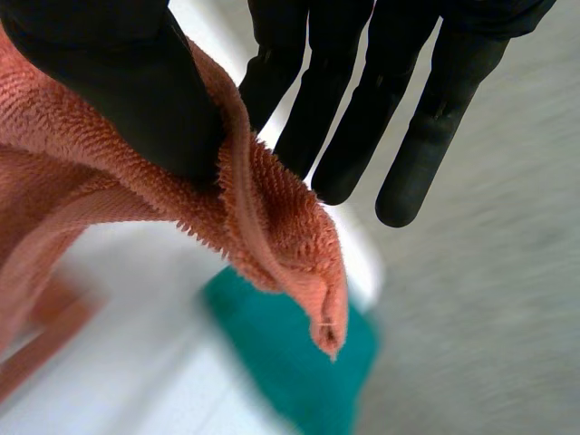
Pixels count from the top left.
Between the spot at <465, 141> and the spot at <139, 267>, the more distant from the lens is the spot at <465, 141>.
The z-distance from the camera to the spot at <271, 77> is 12.8 cm.
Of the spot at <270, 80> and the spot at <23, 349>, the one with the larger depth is the spot at <23, 349>.
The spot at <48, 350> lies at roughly 24.0 cm from the camera.
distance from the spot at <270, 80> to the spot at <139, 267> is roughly 24.1 cm
